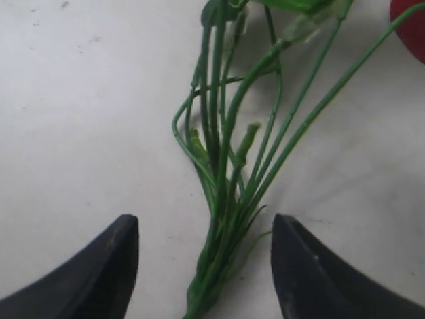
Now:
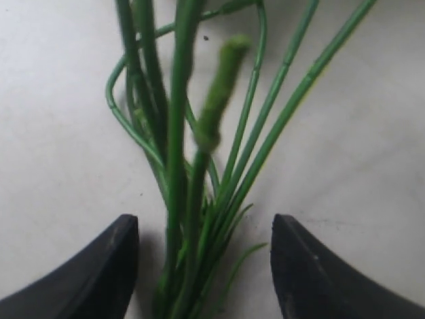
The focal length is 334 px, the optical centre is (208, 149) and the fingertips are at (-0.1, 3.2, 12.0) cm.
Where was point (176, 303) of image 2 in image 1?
[212, 265]
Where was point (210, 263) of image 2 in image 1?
[235, 240]
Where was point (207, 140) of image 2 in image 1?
[240, 163]
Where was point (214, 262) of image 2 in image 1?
[238, 240]
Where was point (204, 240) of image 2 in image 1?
[232, 225]
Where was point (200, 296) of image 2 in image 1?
[228, 261]
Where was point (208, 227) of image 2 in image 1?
[235, 217]
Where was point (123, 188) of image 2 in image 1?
[179, 189]
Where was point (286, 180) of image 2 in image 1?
[292, 189]
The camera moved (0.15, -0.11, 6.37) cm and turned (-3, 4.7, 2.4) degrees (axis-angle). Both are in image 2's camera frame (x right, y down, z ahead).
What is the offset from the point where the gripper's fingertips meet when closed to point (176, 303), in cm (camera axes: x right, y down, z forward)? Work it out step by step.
Match in image 1: (212, 265)
Lens distortion: small
Without the rotation = (212, 265) rotated by (3, -4.7, -2.4) degrees = (189, 246)
Disparity in y = 246 - 303 = -57 px
Pixels from centre = 246 - 149 = 97 px
Depth = (focal length * move down - pixels from centre * move ahead) / disparity = (334 * (-0.11) - 97 * 6.37) / (-57) = (-36.74 - 617.89) / (-57) = -654.63 / (-57) = 11.5 cm
Right of the camera = (x - centre x) * depth / focal length = (176 - 208) * 11.5 / 334 = -1.1 cm
Down from the camera = (y - centre y) * depth / focal length = (303 - 149) * 11.5 / 334 = 5.3 cm
Offset = (right, down, depth) - fingertips = (-1.1, 5.3, 11.5) - (-0.1, 3.2, 12.0) = (-1.0, 2.1, -0.5) cm
Would closing now pinch that exact spot? maybe
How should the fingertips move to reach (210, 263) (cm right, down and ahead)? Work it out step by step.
Match in image 1: (235, 240)
Lens distortion: small
Without the rotation = (235, 240) rotated by (3, -4.7, -2.4) degrees = (211, 221)
Disparity in y = 221 - 263 = -42 px
Pixels from centre = 221 - 149 = 72 px
Depth = (focal length * move down - pixels from centre * move ahead) / disparity = (334 * (-0.11) - 72 * 6.37) / (-42) = (-36.74 - 458.64) / (-42) = -495.38 / (-42) = 11.8 cm
Right of the camera = (x - centre x) * depth / focal length = (210 - 208) * 11.8 / 334 = 0.1 cm
Down from the camera = (y - centre y) * depth / focal length = (263 - 149) * 11.8 / 334 = 4.0 cm
Offset = (right, down, depth) - fingertips = (0.1, 4.0, 11.8) - (-0.1, 3.2, 12.0) = (0.2, 0.8, -0.2) cm
Would closing now pinch that exact spot? yes
